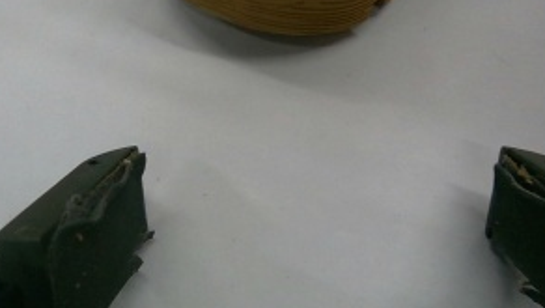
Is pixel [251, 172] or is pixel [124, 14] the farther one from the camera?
pixel [124, 14]
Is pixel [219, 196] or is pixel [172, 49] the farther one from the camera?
pixel [172, 49]
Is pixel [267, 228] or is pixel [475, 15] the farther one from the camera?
pixel [475, 15]
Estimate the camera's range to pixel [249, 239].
about 10.1 cm
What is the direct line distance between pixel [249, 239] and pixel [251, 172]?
about 1.8 cm
